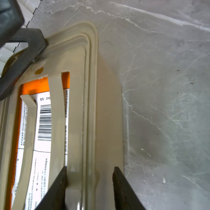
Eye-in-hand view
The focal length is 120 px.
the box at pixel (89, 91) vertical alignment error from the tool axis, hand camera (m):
up: 0.06
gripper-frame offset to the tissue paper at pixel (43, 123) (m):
left: 0.05, up: 0.02, forward: 0.04
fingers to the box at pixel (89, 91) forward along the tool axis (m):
0.02
